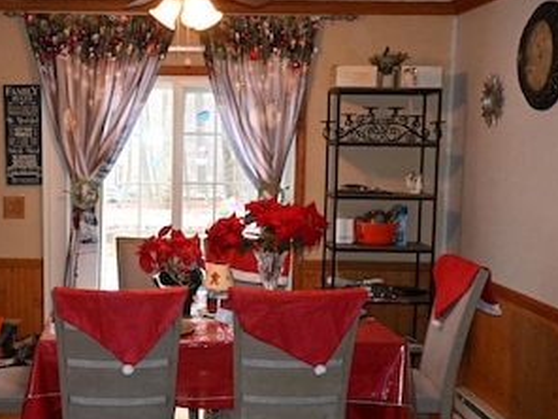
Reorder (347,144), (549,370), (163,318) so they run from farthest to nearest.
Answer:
(347,144) → (549,370) → (163,318)

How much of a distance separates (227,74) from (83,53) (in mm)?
922

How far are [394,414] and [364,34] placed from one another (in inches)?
111

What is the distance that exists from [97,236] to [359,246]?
1684 millimetres

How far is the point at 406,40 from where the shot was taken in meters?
5.73

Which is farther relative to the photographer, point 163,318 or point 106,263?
point 106,263

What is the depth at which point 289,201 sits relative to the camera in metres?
5.77

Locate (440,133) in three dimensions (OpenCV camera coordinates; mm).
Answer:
(993, -475, 5580)

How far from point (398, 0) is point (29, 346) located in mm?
3134

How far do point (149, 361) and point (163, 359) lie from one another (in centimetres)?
5

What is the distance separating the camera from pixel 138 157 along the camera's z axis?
564 cm

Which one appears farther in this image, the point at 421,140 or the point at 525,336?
the point at 421,140

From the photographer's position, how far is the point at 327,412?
3.41m

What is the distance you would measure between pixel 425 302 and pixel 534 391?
94cm

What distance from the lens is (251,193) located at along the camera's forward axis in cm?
572

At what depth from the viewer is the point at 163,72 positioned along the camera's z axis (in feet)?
18.3

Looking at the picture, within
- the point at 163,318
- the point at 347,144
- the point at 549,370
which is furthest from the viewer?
the point at 347,144

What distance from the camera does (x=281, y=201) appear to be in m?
5.72

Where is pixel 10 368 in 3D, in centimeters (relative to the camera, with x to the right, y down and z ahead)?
(-132, 78, 407)

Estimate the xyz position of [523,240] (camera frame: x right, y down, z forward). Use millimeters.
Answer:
(1266, 167, 4726)

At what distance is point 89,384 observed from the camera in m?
3.20

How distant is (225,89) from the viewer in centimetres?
552

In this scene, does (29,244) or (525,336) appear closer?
(525,336)
